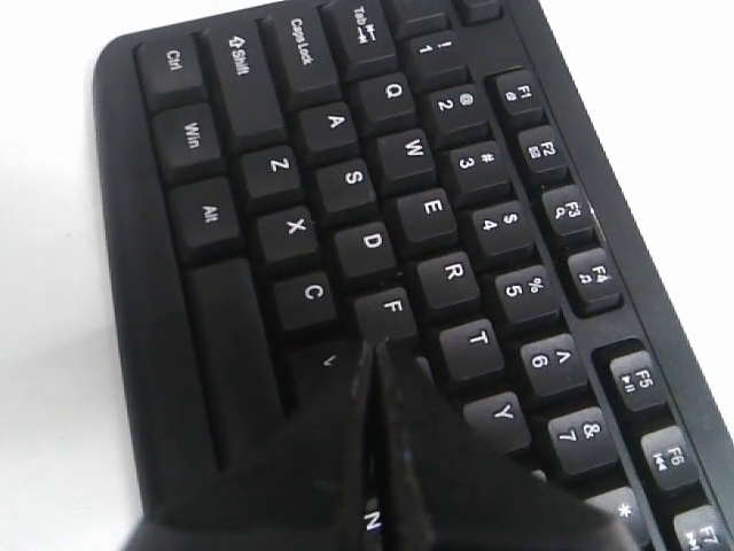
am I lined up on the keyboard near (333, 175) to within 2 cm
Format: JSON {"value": false}
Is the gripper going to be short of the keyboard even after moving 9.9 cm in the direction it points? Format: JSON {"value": false}
